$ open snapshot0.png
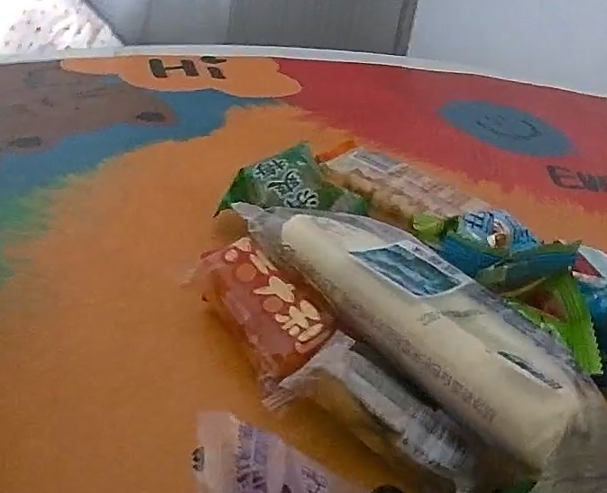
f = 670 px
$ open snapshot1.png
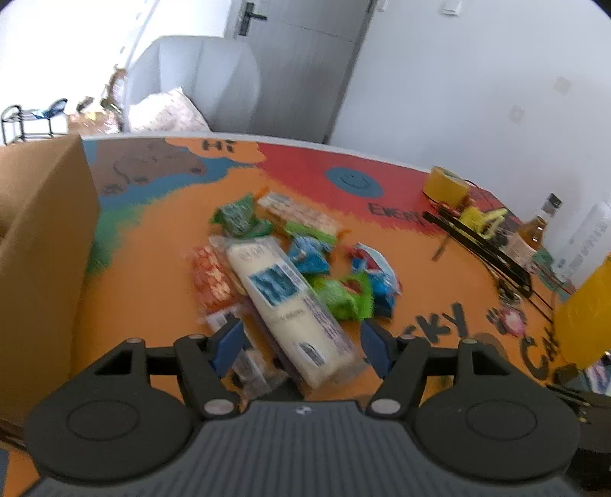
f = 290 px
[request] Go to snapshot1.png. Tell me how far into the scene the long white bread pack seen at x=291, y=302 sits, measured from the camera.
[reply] 18.9 cm
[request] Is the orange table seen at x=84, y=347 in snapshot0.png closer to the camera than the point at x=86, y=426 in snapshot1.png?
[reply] No
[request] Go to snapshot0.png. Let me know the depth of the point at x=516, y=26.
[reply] 147.2 cm
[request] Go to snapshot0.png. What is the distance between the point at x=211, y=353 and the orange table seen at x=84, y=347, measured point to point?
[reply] 4.3 cm
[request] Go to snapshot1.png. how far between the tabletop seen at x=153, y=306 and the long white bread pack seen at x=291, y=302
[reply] 10.6 cm
